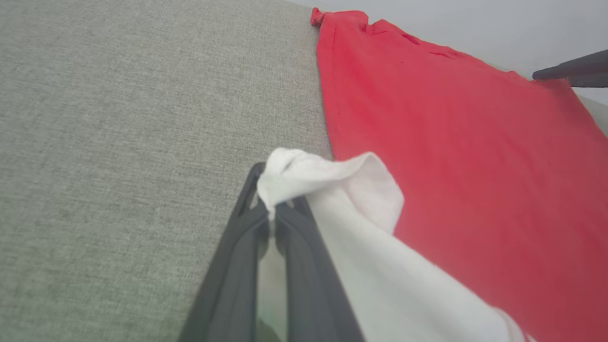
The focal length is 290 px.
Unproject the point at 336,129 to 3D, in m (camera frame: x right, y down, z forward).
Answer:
(0.021, -0.027, 0.188)

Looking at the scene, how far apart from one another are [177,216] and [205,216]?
0.012 meters

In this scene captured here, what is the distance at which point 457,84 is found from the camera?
0.955 feet

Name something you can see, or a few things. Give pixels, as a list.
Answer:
- white cloth (372,266)

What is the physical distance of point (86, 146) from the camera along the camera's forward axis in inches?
5.21

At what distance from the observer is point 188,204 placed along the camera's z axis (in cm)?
13.3

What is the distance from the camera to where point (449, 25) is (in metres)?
0.531

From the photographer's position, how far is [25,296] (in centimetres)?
9.7

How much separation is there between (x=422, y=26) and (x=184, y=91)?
0.516m

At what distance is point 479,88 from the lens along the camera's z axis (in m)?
0.300

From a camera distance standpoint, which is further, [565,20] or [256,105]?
[565,20]

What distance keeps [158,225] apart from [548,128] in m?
0.357

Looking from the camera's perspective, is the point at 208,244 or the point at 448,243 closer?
the point at 208,244

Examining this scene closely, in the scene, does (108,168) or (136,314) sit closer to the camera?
(136,314)

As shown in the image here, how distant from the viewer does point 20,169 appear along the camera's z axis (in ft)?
0.385

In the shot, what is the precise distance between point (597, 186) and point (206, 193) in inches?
12.84

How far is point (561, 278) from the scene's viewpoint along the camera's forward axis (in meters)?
0.176

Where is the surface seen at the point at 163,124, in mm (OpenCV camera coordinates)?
(-78, -26, 153)
